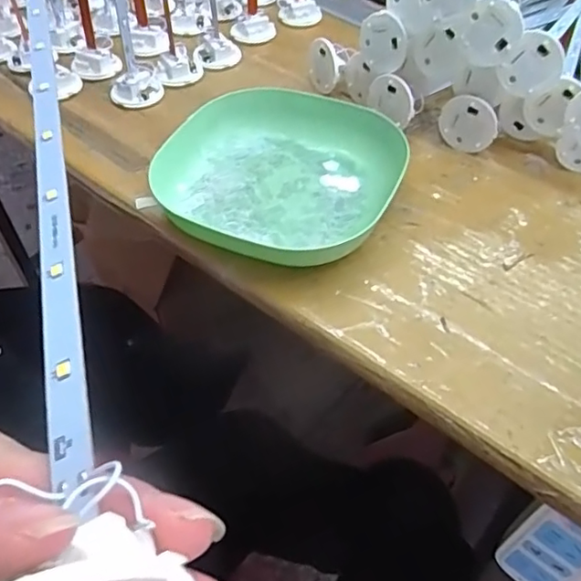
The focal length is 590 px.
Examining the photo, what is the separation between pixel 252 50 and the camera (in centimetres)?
50.4

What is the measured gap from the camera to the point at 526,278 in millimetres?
329

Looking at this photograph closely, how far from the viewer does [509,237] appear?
35.1 cm

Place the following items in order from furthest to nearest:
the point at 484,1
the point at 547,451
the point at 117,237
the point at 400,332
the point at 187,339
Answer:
the point at 117,237
the point at 187,339
the point at 484,1
the point at 400,332
the point at 547,451

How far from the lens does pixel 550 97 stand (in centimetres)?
37.1

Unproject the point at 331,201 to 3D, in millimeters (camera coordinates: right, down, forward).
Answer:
(25, -55, 365)

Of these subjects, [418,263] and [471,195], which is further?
[471,195]

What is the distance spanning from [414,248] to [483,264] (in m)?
0.040

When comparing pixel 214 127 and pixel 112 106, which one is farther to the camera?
pixel 112 106

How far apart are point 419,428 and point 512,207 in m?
0.649

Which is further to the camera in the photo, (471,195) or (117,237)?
(117,237)

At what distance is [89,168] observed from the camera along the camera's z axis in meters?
0.391

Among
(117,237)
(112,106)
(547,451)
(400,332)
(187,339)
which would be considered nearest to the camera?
(547,451)

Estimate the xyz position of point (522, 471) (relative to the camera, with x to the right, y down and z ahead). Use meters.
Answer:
(0.102, 0.080, 0.259)

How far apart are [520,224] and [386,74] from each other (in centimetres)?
13.8

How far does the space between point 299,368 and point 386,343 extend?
929 millimetres

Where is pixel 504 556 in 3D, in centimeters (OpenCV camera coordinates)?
(16.3, 20.3, 44.8)

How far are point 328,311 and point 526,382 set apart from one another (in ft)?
0.341

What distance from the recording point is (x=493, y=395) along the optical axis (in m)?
0.280

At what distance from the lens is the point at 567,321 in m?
0.308

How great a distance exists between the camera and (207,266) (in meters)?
0.346

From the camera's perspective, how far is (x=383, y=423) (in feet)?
3.332
